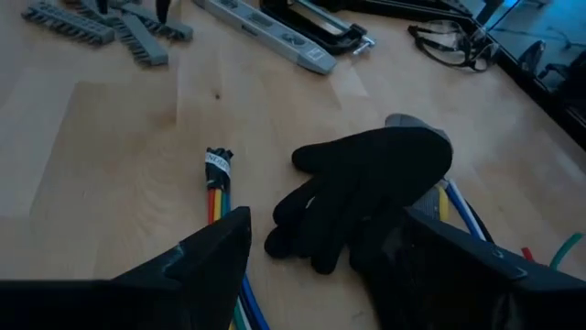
Q1. gripper to the black glove @ (375, 187): go left or go right? Reply in plain English.
A1. Right, as far as I can tell.

